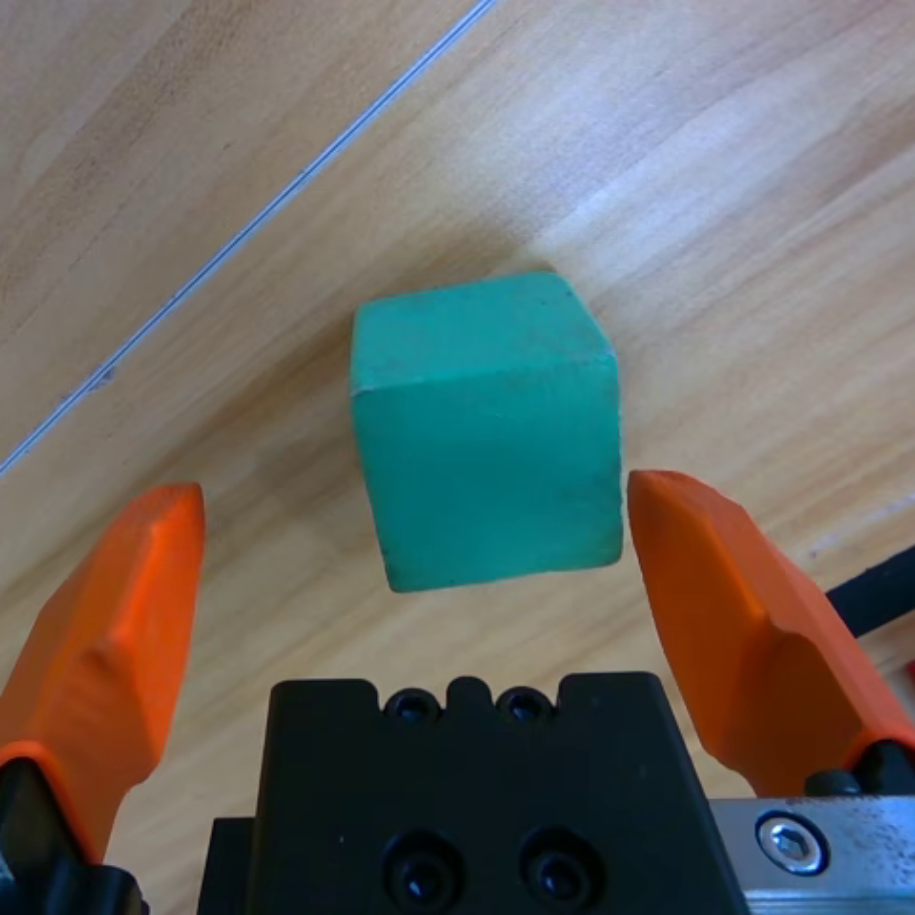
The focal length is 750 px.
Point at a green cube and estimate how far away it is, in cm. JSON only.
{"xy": [485, 382], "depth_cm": 10.9}
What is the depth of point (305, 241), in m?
0.14
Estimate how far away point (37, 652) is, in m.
0.09
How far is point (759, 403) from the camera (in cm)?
15.7
